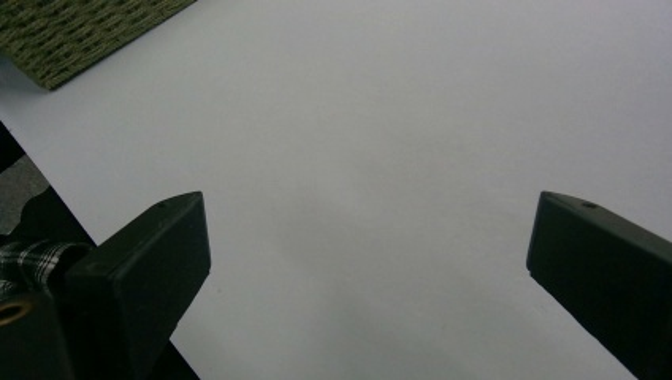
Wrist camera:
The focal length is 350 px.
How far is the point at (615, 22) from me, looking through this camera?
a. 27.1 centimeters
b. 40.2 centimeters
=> a.
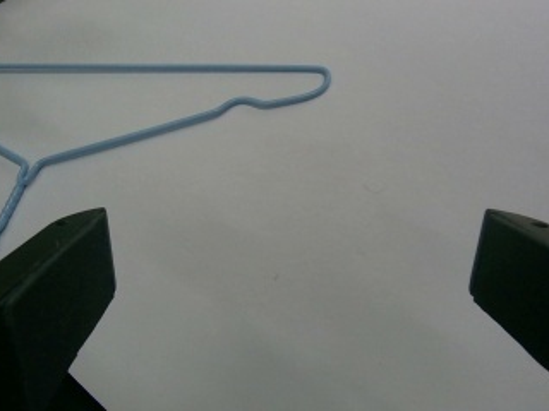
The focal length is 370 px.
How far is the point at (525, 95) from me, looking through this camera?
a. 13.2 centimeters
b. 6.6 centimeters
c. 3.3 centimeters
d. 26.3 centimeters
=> d.
